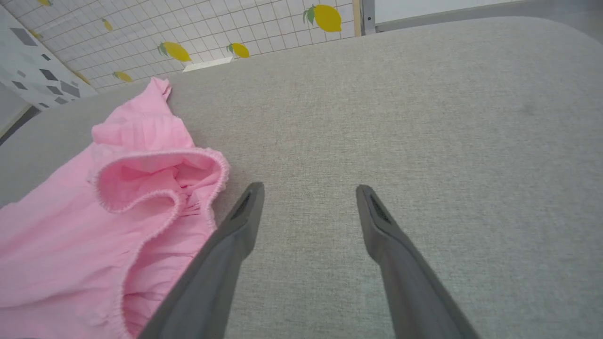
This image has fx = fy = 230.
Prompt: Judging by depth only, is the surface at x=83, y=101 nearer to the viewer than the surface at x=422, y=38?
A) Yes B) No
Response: B)

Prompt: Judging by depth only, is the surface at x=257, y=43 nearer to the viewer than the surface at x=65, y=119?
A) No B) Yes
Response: A)

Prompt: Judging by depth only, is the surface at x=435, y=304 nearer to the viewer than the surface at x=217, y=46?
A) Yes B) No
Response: A)

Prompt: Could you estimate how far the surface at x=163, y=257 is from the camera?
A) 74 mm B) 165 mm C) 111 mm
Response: B)

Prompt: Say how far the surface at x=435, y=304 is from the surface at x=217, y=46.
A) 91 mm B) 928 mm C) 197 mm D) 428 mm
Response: B)

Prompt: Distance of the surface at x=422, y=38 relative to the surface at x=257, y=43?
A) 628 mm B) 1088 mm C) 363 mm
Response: A)

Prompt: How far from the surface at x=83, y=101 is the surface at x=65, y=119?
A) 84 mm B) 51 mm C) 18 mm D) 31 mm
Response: B)

